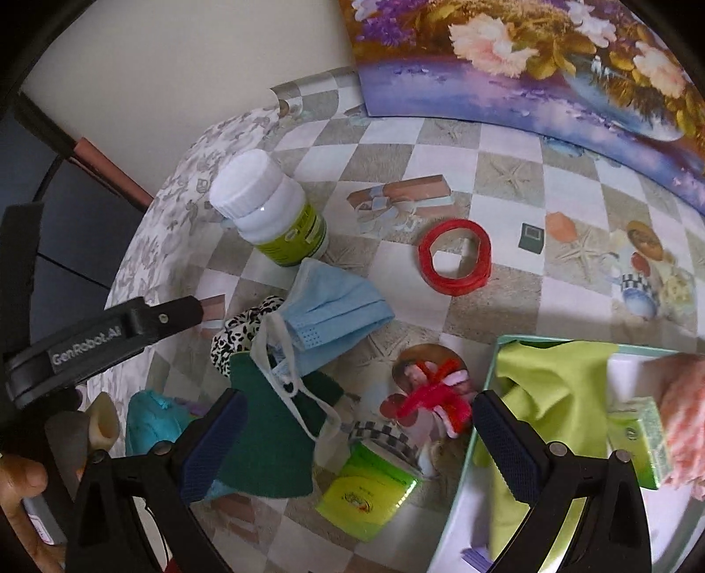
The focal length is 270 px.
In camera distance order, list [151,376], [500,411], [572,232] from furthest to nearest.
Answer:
[151,376] → [572,232] → [500,411]

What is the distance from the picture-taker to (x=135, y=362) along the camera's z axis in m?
0.29

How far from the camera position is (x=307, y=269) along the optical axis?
18.8 cm

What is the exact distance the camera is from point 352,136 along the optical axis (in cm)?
27.3

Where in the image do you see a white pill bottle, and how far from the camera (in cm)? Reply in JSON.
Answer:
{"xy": [269, 212], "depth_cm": 16.2}

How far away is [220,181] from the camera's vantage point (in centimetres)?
15.3

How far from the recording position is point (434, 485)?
0.15 m

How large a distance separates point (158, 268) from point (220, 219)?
141 millimetres

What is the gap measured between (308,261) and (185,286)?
0.20 m

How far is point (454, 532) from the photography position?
0.13m

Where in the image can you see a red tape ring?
[454, 256]

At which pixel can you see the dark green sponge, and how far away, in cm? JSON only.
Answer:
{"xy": [269, 437], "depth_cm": 14.4}

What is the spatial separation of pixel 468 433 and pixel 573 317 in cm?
11.1

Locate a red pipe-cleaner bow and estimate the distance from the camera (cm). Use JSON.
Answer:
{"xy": [434, 401], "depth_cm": 14.7}

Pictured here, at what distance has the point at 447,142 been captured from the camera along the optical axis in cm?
22.7

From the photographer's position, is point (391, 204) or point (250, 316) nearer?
point (250, 316)

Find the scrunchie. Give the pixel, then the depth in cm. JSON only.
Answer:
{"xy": [245, 331], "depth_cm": 18.8}

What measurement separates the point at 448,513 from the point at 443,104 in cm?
37.5

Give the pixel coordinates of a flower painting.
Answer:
(551, 57)

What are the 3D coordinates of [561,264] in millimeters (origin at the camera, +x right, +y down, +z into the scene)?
(154, -35, 161)

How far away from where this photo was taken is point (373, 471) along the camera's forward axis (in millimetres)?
144

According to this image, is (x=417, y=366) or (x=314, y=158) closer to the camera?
(x=417, y=366)

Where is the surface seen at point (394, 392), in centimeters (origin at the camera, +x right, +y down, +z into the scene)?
(2.5, 5.6, 17.8)
